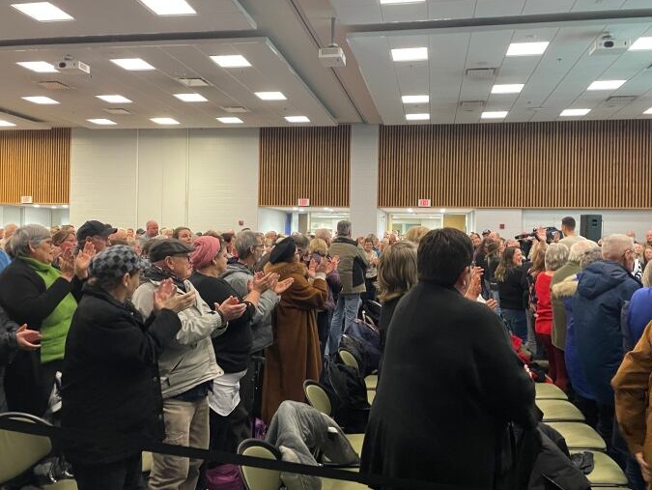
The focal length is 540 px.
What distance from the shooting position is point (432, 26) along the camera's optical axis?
311 inches

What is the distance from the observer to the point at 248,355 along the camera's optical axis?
340 centimetres

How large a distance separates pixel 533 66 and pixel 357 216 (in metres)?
7.26

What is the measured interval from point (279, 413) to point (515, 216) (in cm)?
1344

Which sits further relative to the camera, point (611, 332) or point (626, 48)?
point (626, 48)

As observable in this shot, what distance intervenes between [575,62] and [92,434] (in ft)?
31.1

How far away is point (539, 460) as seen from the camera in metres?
2.03

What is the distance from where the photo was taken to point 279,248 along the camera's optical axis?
4.18 metres

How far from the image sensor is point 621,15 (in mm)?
7368

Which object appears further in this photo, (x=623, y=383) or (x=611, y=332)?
(x=611, y=332)

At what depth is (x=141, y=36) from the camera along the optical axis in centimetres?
880

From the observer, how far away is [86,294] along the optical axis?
2.34 meters

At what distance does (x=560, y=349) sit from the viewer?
15.0 feet

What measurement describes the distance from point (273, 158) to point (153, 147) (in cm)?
369

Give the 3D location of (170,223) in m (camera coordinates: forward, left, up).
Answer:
(16.30, 4.69, 0.64)

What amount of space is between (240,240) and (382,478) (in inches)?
118

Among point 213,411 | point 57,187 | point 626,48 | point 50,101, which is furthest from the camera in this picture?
point 57,187

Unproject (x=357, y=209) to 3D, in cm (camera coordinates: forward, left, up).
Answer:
(1568, -93, 104)

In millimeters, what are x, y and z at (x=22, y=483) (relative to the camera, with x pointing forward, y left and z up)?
(3436, 1920, -1511)

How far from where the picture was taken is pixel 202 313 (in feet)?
9.42

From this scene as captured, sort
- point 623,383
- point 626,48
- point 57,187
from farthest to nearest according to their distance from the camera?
point 57,187, point 626,48, point 623,383

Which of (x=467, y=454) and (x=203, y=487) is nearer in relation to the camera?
(x=467, y=454)

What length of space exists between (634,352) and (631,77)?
378 inches
